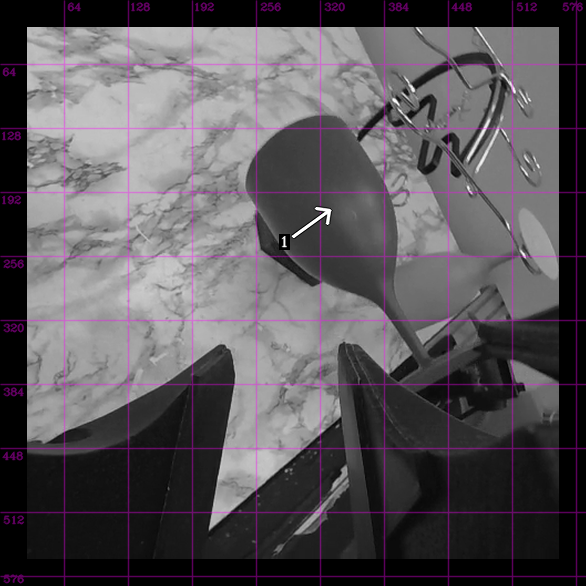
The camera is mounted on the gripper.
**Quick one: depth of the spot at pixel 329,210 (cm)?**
24.8

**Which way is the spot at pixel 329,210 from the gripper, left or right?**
right

